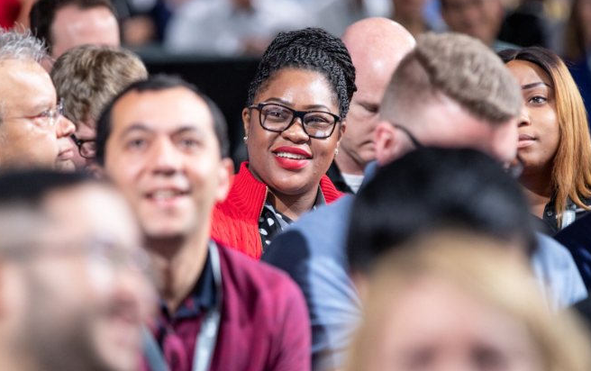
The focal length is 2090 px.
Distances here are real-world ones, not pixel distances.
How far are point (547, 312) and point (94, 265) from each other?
0.67m

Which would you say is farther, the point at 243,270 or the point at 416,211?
the point at 243,270

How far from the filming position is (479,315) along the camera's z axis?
2744mm

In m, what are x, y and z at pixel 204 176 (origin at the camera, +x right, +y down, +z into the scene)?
(-0.20, -0.02, 4.51)

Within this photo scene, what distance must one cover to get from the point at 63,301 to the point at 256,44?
38.1 ft

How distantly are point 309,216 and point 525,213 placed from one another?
4.95 ft

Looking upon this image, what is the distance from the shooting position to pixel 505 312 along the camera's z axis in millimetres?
2750

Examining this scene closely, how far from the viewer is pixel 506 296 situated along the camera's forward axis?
2759 millimetres

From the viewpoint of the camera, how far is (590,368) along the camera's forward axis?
9.56 ft

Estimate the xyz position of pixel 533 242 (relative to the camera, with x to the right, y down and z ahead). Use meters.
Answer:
(0.44, 0.11, 3.90)

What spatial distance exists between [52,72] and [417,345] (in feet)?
15.9

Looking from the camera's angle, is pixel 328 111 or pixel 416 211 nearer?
pixel 416 211

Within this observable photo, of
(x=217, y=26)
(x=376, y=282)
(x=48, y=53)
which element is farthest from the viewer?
(x=217, y=26)

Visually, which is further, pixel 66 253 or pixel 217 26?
pixel 217 26

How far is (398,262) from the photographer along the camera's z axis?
9.56ft

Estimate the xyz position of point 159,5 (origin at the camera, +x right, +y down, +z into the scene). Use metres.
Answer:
(-1.11, -1.47, 17.08)

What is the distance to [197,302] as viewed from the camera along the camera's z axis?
15.0 ft

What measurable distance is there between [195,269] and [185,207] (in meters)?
0.21

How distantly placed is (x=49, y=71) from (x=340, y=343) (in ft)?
10.00

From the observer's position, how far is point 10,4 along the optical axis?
12.4m

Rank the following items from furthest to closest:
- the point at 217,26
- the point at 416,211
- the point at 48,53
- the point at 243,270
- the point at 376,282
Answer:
the point at 217,26 > the point at 48,53 > the point at 243,270 > the point at 416,211 > the point at 376,282

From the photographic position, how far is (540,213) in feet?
23.0

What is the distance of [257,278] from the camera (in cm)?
477
